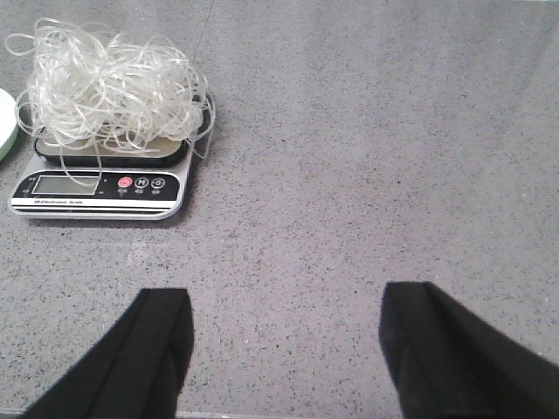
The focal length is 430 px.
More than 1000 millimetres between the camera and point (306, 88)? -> No
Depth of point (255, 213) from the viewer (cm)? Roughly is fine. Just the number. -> 39
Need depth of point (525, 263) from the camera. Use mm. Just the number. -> 355
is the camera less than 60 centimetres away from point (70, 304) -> Yes
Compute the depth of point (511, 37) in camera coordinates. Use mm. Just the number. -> 613
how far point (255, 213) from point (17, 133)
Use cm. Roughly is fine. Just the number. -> 27
